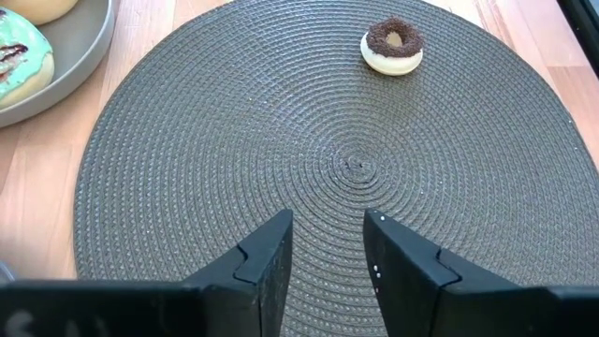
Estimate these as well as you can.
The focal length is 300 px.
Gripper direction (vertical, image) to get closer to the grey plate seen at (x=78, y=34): up.
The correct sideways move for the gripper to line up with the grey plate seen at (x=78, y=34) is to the left.
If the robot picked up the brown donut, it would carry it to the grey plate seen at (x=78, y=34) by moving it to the left in the frame.
